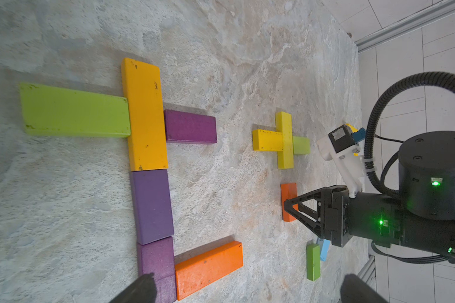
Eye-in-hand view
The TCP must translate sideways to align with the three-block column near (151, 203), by 3.4 in left.
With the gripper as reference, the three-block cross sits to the right.
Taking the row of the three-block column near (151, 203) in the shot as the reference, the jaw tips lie below it.
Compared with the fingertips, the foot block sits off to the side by 1.7 in left.
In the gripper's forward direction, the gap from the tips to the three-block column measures 3.1 in.
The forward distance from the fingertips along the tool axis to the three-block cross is 9.7 in.
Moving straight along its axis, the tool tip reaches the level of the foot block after 3.2 in.
